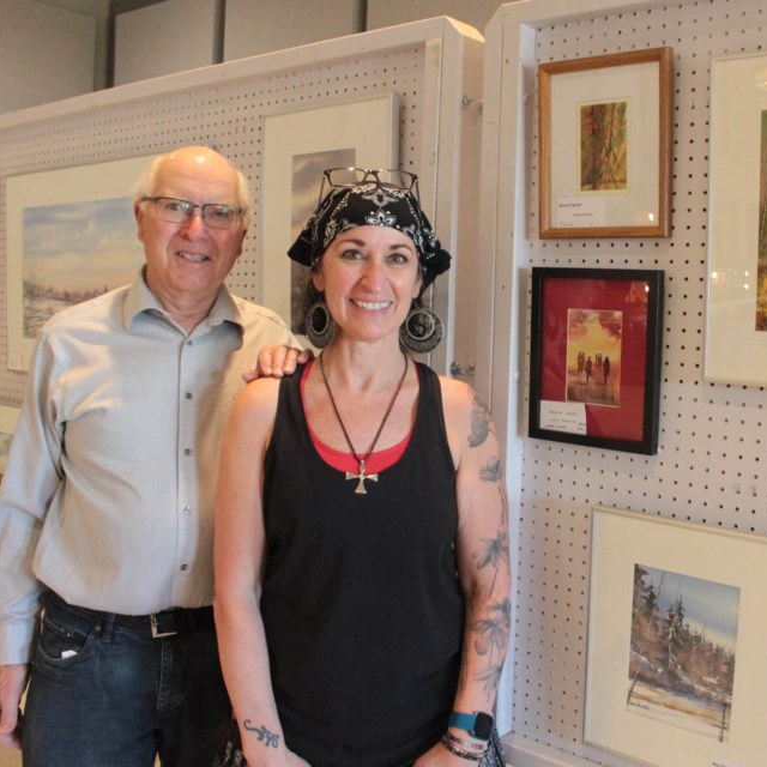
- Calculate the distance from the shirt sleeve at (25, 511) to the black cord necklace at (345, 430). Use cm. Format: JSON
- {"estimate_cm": 59.1}
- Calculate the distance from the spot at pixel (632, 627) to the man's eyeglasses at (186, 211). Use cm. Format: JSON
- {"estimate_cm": 88.1}
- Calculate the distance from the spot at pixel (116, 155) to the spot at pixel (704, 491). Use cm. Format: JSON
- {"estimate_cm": 147.2}
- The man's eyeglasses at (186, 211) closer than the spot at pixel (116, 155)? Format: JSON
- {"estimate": true}
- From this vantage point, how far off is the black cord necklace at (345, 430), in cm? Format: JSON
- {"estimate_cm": 167.2}
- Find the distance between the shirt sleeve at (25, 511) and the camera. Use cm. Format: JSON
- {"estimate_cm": 191.8}
